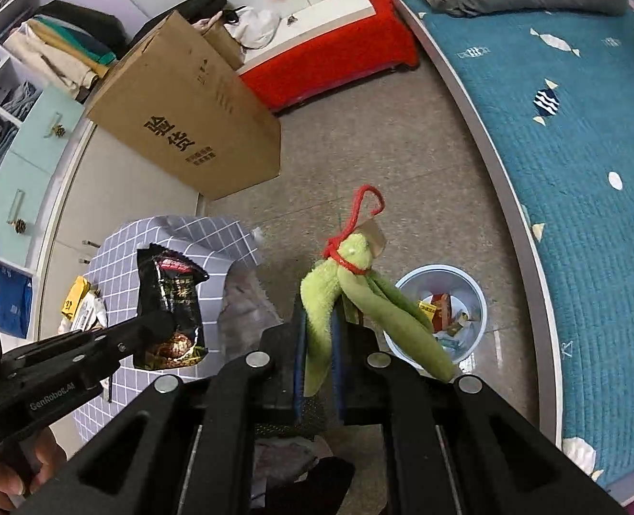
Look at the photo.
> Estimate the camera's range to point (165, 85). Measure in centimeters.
76.8 cm
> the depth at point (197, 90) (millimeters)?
841 mm
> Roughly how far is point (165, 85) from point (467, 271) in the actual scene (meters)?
1.163 m
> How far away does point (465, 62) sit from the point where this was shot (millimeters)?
578 mm
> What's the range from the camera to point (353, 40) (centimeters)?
98.2 cm
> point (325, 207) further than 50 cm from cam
yes
